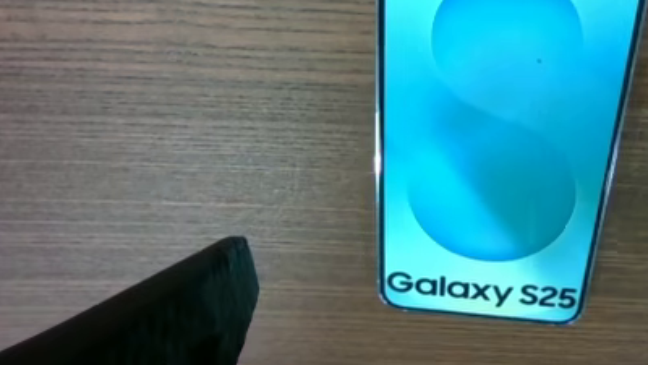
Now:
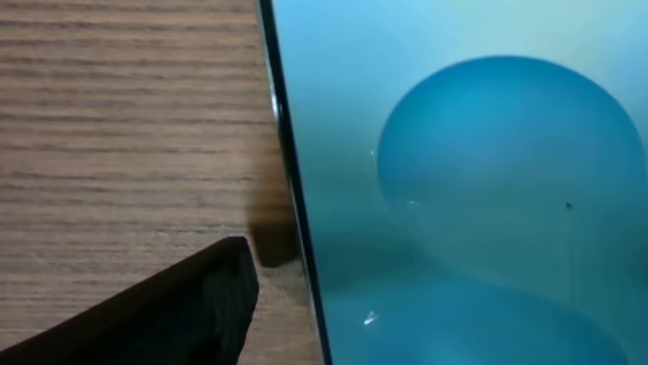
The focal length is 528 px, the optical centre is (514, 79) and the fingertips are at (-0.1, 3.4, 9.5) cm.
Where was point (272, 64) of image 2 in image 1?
out of view
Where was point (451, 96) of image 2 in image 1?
out of view
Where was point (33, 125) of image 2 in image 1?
[215, 10]
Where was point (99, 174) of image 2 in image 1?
[249, 45]
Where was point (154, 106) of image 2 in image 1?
out of view
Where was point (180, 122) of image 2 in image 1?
[308, 11]
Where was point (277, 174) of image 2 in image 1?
[364, 47]
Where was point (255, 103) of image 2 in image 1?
[357, 0]
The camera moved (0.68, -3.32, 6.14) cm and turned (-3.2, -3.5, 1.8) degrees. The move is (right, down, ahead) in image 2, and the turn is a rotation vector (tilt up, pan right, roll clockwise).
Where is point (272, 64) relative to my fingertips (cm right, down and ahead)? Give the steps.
Same point in image 1: out of view, so can't triangulate
Estimated depth ≈ 7.8 cm
Right of the camera = (x − centre x) × depth ÷ focal length = (272 − 514) × 7.8 ÷ 528 = -3.6 cm
Down from the camera = (y − centre y) × depth ÷ focal length = (64 − 79) × 7.8 ÷ 528 = -0.2 cm
Offset = (right, down, depth) − fingertips = (-3.6, -0.2, 7.8) − (-0.1, 3.4, 9.5) = (-3.5, -3.6, -1.7) cm
Between the fingers? no
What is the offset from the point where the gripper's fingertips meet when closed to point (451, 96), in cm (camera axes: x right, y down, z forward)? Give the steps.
Same point in image 1: out of view, so can't triangulate
Estimated depth ≈ 7.9 cm
Right of the camera = (x − centre x) × depth ÷ focal length = (451 − 514) × 7.9 ÷ 528 = -0.9 cm
Down from the camera = (y − centre y) × depth ÷ focal length = (96 − 79) × 7.9 ÷ 528 = 0.3 cm
Offset = (right, down, depth) − fingertips = (-0.9, 0.3, 7.9) − (-0.1, 3.4, 9.5) = (-0.8, -3.1, -1.6) cm
Between the fingers? no
